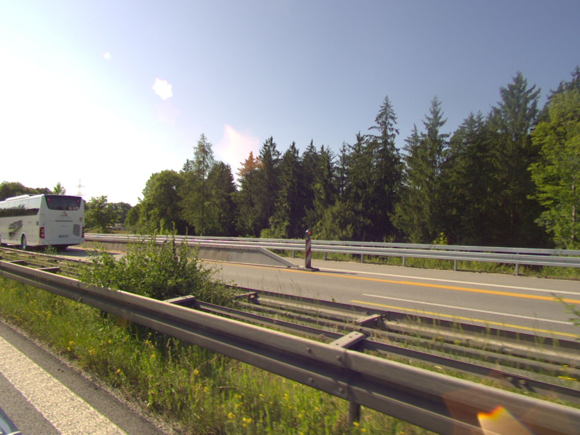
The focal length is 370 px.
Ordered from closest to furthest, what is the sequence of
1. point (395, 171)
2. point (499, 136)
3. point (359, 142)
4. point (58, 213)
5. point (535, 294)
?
point (535, 294), point (58, 213), point (499, 136), point (395, 171), point (359, 142)

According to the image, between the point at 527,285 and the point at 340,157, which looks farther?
the point at 340,157

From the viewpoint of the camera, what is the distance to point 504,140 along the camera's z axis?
124 ft

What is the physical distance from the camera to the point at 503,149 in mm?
39749

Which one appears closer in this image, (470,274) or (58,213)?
(470,274)

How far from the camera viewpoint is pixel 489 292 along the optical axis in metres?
9.52

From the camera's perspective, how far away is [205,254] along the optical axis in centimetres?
1765

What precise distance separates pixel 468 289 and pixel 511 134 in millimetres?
34076

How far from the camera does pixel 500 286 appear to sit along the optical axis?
1046 cm

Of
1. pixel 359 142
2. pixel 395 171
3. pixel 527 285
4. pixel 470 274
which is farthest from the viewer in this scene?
pixel 359 142

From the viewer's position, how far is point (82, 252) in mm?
23079

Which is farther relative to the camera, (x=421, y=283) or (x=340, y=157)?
(x=340, y=157)

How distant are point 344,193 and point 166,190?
44569mm

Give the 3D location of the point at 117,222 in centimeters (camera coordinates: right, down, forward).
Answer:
(-2117, 55, 4477)

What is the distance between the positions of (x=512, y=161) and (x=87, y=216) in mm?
39256

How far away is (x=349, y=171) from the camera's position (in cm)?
4879

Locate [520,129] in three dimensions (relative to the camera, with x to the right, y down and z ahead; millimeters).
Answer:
(22670, -8405, 37278)

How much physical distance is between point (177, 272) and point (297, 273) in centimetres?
435

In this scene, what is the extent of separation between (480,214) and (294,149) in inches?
1139

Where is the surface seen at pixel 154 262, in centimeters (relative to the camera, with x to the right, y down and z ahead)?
(-631, 205, 1710)

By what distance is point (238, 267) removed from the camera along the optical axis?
48.6ft

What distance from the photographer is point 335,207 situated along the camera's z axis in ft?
159

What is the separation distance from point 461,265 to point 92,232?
19996 mm
